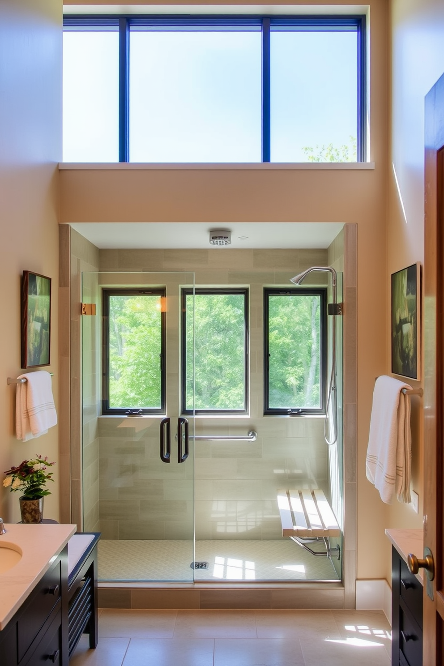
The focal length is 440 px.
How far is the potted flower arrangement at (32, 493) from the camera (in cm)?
198.3
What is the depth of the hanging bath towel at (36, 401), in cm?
206.8
